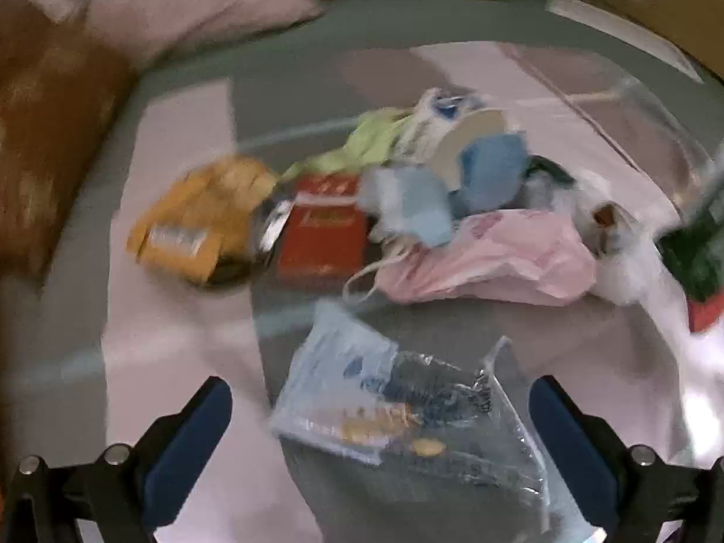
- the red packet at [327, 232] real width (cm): 5.7
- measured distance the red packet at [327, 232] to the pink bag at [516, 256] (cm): 12.6
